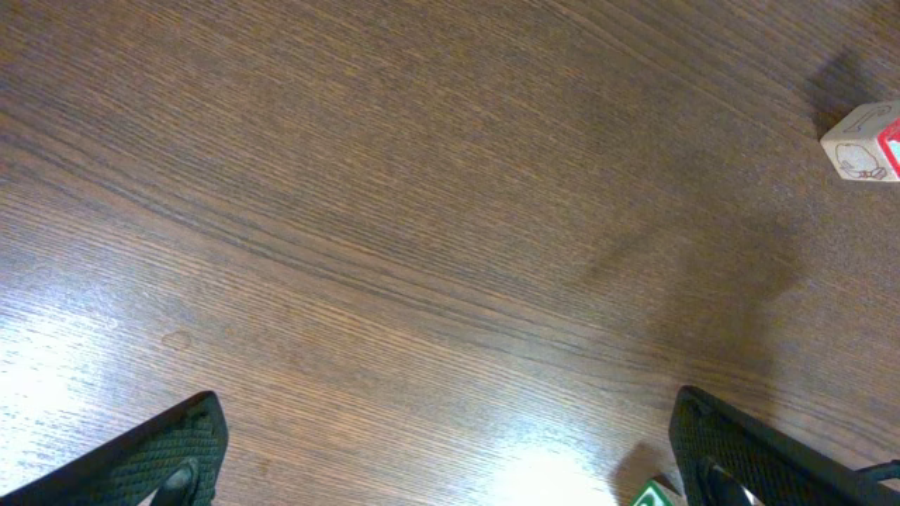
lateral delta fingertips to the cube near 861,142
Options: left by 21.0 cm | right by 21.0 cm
right by 21.0 cm
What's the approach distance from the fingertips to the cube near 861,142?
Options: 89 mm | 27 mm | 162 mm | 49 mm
162 mm
